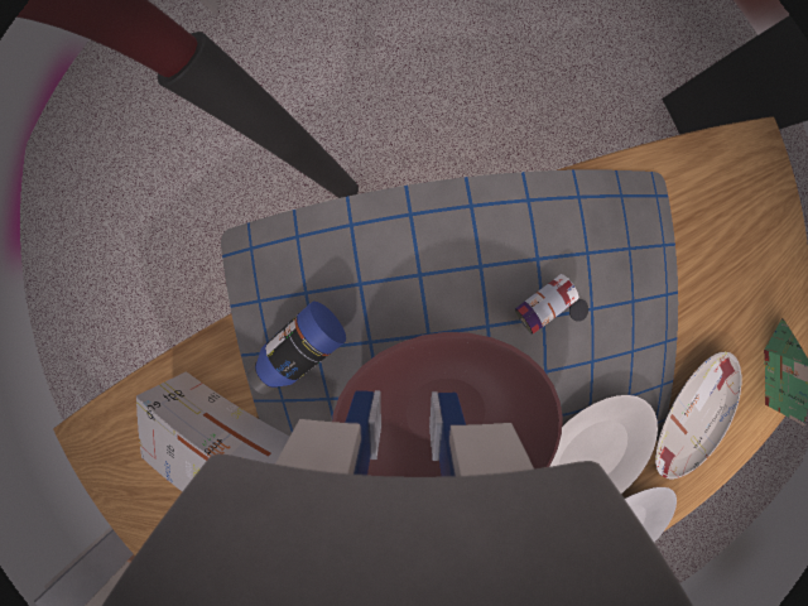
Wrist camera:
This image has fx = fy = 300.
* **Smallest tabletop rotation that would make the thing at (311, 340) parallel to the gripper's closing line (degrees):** 39°
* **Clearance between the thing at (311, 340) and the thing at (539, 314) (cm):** 14 cm
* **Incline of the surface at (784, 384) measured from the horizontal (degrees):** 90°
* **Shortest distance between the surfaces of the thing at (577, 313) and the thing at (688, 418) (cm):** 17 cm
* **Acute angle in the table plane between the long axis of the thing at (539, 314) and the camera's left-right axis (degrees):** 36°
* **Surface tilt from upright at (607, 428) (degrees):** 90°
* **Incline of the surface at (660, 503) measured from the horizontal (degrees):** 26°
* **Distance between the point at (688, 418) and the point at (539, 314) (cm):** 29 cm
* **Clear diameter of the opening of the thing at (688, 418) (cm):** 17 cm
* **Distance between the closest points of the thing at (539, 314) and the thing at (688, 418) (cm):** 19 cm
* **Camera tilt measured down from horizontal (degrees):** 81°
